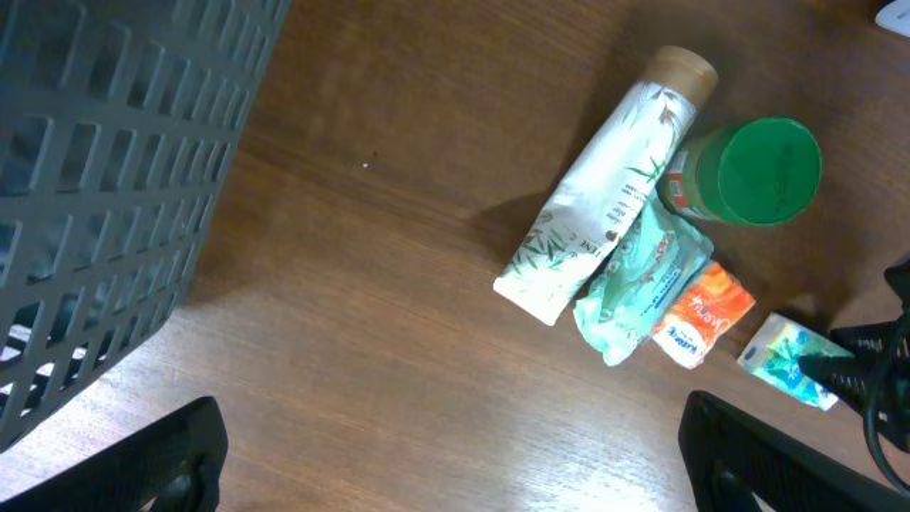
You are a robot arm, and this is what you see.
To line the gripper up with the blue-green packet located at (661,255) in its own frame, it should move 14.7 centimeters right and 7.1 centimeters down.
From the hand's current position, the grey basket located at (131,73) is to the left.
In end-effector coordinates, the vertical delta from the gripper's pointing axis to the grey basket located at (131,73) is 5.9 centimeters up.
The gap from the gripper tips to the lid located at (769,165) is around 28.1 centimeters.
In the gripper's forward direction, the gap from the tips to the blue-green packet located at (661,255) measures 22.5 centimeters.
